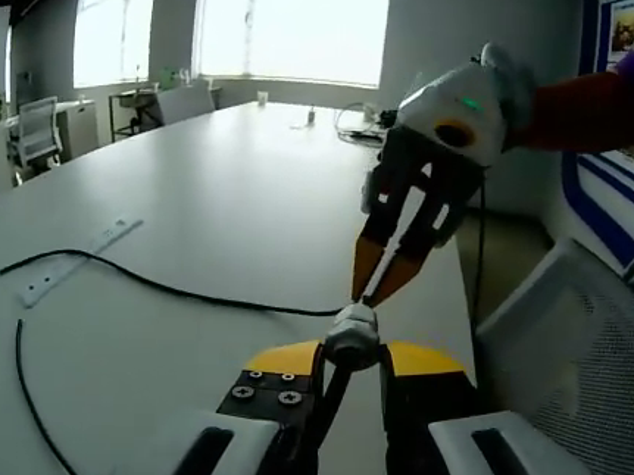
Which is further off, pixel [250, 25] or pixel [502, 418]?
pixel [250, 25]

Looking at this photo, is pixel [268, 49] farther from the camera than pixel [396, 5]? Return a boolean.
true

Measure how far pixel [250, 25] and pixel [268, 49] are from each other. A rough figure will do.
1 ft

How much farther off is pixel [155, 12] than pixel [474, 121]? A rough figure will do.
7 ft

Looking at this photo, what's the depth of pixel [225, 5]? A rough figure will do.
7 ft

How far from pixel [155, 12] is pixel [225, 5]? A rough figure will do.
3 ft

